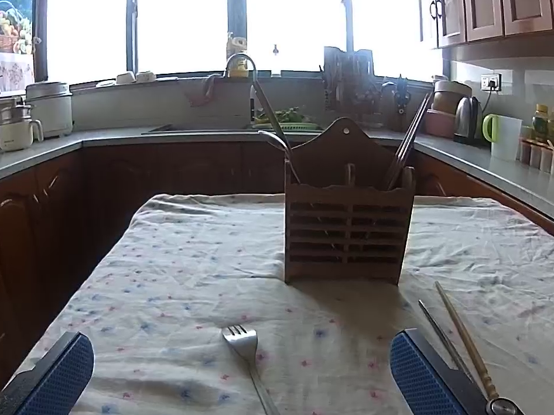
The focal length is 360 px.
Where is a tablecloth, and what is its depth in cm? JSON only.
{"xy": [168, 290], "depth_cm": 39.9}
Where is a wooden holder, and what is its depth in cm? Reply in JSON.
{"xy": [347, 231], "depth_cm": 38.8}
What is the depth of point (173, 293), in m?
0.393
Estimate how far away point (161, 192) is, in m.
1.515
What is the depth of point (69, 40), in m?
1.989
